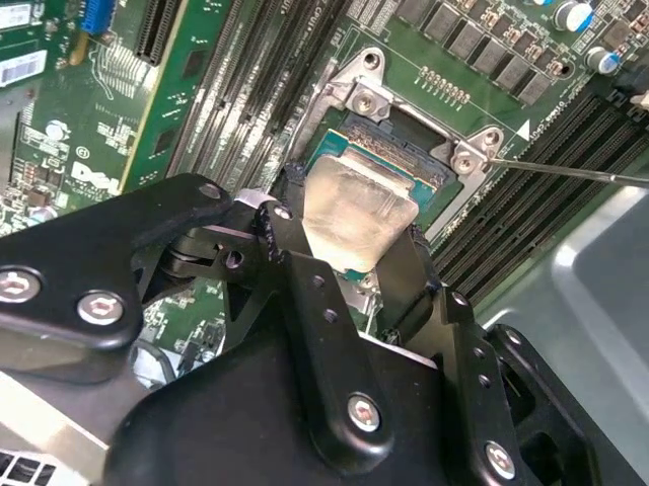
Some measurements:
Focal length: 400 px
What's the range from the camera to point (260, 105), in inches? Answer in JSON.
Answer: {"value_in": 5.9}
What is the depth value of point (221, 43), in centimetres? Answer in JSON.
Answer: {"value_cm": 13.7}
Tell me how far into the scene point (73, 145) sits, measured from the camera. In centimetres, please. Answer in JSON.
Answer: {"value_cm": 16.1}
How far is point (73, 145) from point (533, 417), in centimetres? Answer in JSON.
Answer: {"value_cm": 18.3}
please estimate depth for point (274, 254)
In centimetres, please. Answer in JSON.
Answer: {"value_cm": 9.7}
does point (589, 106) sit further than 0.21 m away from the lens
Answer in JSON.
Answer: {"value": false}
